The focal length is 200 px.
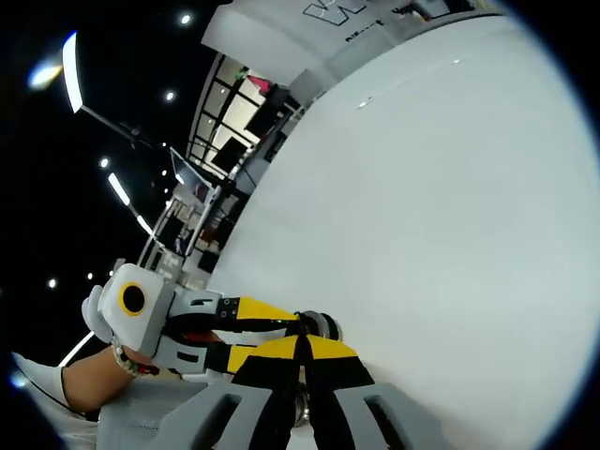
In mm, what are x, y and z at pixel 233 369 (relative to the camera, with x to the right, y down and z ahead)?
(-47, 91, 109)

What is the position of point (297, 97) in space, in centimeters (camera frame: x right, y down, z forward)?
(-5.0, -154.7, 175.9)

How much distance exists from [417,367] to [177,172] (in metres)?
0.915

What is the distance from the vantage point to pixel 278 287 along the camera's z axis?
227 millimetres

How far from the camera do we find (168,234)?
2622 mm

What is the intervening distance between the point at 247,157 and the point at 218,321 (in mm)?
2198

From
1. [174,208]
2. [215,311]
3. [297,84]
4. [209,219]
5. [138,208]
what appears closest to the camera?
[215,311]

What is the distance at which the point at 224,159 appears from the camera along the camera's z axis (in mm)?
2168

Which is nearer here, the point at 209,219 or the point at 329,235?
the point at 329,235

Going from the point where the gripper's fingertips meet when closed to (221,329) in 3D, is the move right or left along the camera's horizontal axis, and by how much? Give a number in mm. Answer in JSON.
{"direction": "left", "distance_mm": 74}

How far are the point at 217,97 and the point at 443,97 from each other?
3493 millimetres

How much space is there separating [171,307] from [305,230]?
0.178 metres

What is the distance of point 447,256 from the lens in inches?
3.82

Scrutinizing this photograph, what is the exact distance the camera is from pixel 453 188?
0.111 metres

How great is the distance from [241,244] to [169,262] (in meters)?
4.162

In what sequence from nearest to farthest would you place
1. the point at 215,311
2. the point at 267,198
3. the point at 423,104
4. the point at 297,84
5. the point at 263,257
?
the point at 215,311, the point at 423,104, the point at 263,257, the point at 267,198, the point at 297,84

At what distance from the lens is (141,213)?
10.324 feet

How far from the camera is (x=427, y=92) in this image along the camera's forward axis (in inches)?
7.16

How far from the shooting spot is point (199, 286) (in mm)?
3553

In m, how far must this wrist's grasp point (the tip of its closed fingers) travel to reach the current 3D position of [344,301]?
0.037

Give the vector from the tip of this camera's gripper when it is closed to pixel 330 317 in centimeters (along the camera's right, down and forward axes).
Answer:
(1.7, -0.3, 1.3)

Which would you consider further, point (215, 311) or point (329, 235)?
point (329, 235)

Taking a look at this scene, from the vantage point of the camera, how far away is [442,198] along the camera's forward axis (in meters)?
0.116

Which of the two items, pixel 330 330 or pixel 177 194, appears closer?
pixel 330 330

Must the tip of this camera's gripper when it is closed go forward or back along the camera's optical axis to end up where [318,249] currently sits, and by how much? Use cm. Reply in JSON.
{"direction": "forward", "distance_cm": 8.0}

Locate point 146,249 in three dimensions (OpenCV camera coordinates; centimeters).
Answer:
(-352.4, 25.0, 347.4)

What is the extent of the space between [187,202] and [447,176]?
187.57 inches
